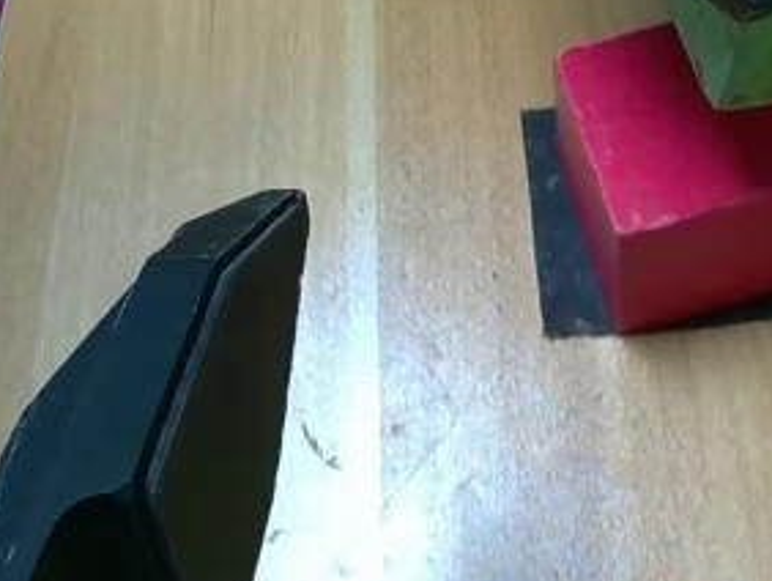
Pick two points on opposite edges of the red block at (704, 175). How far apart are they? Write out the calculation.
Actual size ≈ 5.4 cm
Edge pixels: (663, 24), (739, 302)
Size in pixels = √((739 − 663)² + (302 − 24)²) = 288 px
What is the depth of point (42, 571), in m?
0.074
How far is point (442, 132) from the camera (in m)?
0.237
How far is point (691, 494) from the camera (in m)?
0.189
